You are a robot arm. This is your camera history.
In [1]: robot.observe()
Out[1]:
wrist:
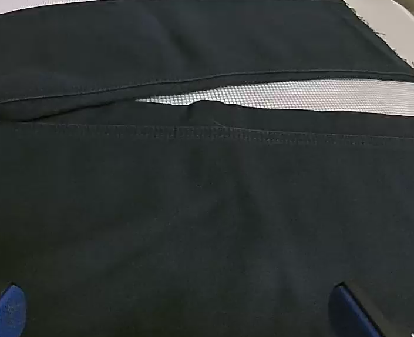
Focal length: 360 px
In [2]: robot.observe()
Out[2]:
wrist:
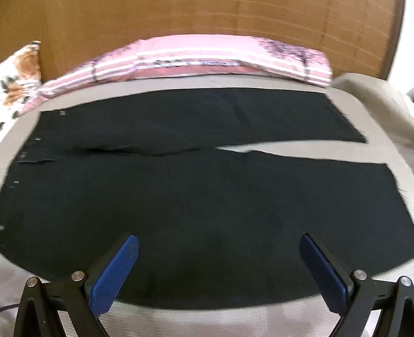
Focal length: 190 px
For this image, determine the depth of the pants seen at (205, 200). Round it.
22 cm.
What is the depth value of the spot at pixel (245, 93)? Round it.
39 cm.
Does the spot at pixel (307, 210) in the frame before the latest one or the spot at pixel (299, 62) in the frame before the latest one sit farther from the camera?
The spot at pixel (299, 62) in the frame before the latest one.
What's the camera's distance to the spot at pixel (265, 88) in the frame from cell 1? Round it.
31 cm.
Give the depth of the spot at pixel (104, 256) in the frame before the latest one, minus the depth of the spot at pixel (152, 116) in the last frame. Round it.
-14 cm.
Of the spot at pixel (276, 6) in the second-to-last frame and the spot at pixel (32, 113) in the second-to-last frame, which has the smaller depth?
The spot at pixel (32, 113) in the second-to-last frame.
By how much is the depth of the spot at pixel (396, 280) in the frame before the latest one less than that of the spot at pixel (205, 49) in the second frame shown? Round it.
21 cm.
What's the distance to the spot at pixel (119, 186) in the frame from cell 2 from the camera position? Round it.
23 cm.
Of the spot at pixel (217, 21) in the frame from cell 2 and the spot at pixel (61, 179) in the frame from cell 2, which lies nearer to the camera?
The spot at pixel (61, 179) in the frame from cell 2.
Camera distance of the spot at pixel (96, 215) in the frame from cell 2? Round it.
20 cm.
